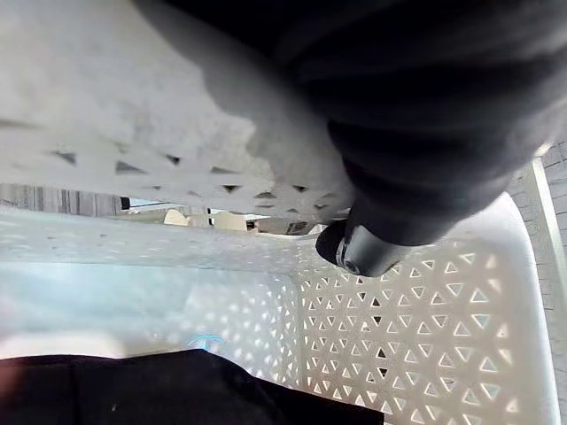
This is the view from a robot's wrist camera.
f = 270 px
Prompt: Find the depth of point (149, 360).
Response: 16.5 cm

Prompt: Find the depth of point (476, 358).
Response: 14.6 cm

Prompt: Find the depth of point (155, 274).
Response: 22.6 cm

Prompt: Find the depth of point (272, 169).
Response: 7.1 cm

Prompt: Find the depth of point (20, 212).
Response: 11.0 cm

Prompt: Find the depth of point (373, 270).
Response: 10.0 cm

